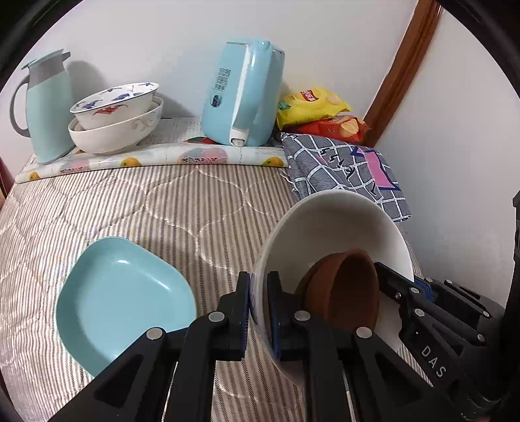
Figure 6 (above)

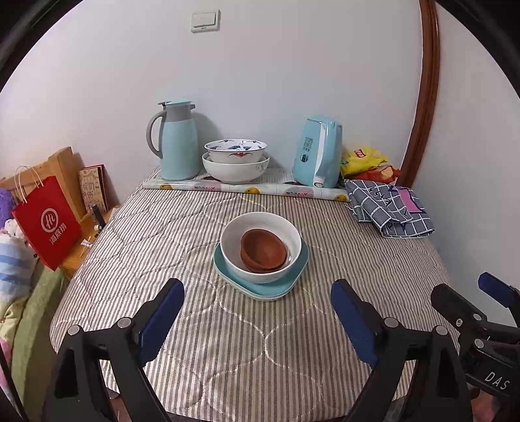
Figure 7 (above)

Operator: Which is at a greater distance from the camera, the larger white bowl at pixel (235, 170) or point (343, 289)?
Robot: larger white bowl at pixel (235, 170)
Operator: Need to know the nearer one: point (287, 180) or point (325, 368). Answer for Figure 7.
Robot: point (325, 368)
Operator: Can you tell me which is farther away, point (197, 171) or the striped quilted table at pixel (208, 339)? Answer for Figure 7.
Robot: point (197, 171)
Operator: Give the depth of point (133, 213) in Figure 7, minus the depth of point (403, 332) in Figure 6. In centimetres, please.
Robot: 37.3
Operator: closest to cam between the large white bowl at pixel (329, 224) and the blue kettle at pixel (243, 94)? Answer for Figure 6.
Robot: large white bowl
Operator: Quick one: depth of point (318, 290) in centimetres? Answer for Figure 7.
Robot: 31.6
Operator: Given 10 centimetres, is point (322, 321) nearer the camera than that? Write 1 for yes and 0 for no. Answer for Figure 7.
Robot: 0
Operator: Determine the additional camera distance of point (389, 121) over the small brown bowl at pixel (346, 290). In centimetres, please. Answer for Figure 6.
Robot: 37.4
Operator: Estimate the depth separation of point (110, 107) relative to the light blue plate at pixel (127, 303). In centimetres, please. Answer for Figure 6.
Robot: 5.5
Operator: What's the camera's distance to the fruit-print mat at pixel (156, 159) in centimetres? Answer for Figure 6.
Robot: 28.9
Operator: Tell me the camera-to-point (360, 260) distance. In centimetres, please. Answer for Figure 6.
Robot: 11.9
